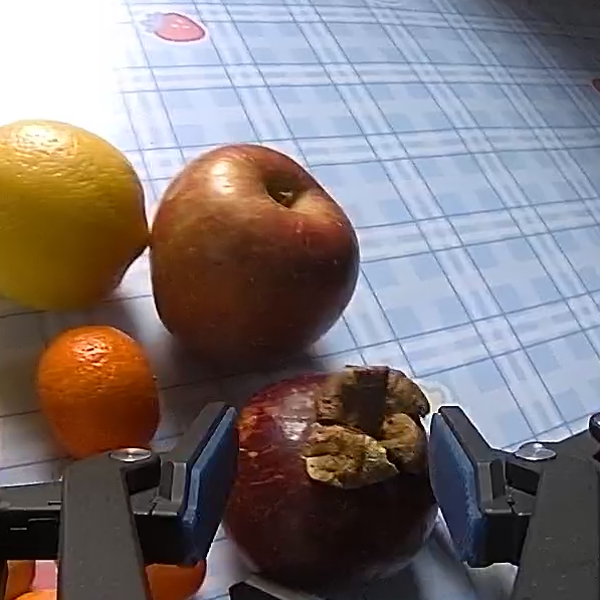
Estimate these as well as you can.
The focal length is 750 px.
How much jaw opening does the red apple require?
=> about 61 millimetres
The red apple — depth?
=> about 198 millimetres
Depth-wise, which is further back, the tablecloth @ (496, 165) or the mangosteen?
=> the tablecloth
